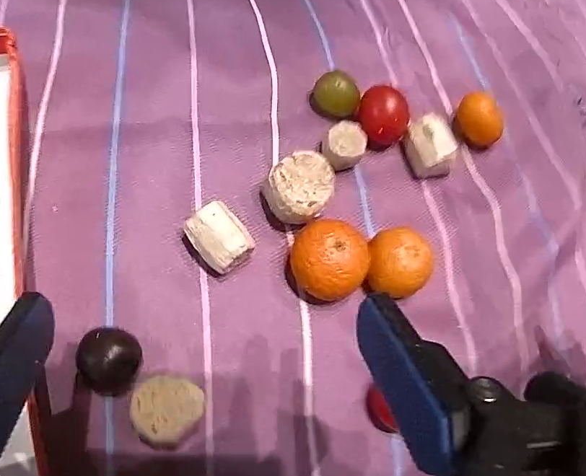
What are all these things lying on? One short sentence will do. They are lying on a purple cloth with pink, white and blue stripes.
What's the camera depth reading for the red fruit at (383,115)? Looks like 23.3 cm.
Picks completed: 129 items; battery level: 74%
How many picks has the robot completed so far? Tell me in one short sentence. The robot has completed 129 picks so far.
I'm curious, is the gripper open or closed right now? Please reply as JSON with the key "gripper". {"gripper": "open"}
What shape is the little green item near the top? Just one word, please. Round
